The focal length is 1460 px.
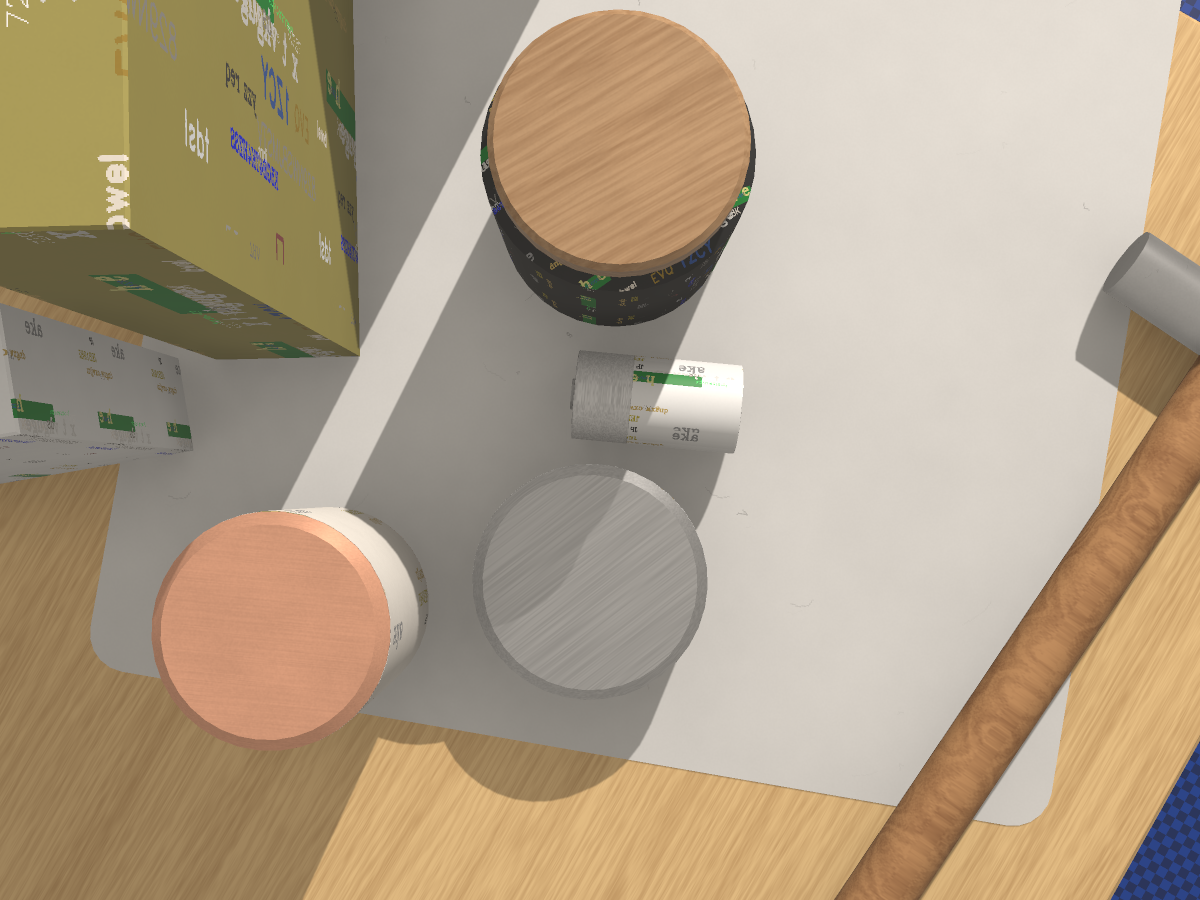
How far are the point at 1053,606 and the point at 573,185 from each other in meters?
0.242

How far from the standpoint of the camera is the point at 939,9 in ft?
1.851

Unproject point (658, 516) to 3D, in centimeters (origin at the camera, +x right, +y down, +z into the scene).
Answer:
(2.1, 2.4, 52.4)

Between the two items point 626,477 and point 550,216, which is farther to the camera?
point 626,477

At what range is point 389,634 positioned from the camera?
17.79 inches

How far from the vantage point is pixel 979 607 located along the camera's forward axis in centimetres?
55.8

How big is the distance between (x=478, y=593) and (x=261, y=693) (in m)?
0.101

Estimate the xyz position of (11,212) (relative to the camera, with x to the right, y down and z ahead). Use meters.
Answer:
(-0.115, -0.046, 0.285)

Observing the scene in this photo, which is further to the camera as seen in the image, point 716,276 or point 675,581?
point 716,276

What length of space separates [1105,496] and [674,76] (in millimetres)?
237

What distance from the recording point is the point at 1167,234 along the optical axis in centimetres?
56.2

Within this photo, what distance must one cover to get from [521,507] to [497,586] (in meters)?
0.030

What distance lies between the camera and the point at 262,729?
0.447 m

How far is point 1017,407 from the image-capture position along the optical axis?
1.838 feet

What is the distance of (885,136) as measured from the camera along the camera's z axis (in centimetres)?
56.3

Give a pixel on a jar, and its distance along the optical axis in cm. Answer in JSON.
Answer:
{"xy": [617, 165], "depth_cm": 43.7}

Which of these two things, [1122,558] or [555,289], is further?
[1122,558]

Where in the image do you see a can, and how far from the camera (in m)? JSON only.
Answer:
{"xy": [287, 623], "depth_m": 0.448}

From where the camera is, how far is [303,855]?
556 mm
